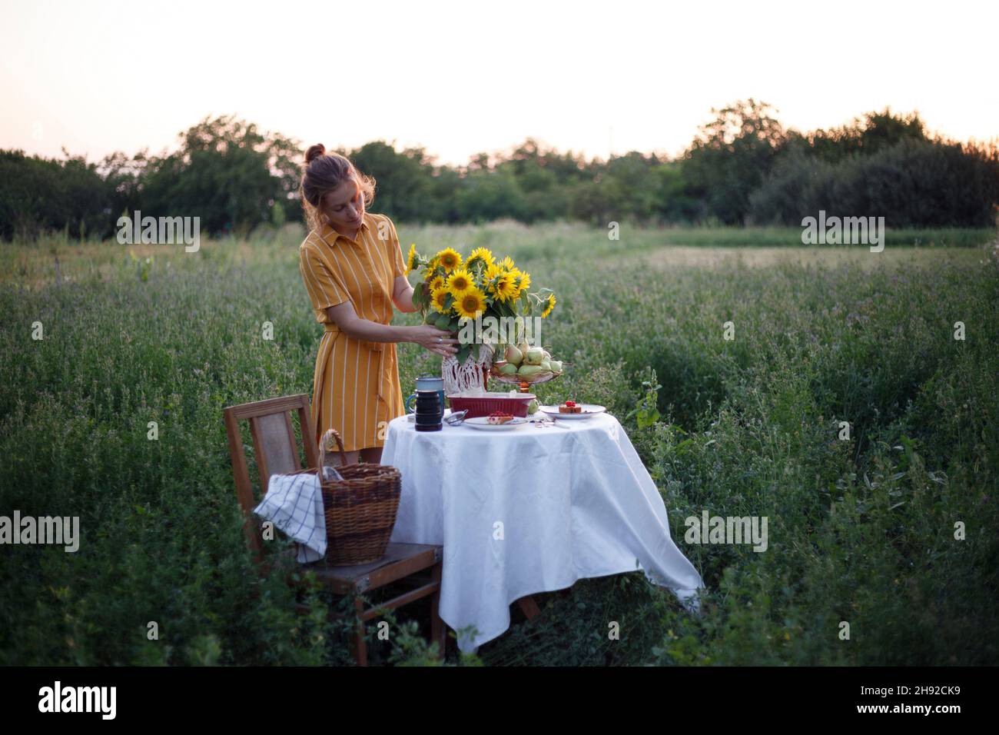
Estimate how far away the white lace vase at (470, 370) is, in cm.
428.1
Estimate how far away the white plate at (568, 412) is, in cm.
445.7
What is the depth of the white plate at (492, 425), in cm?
403.1
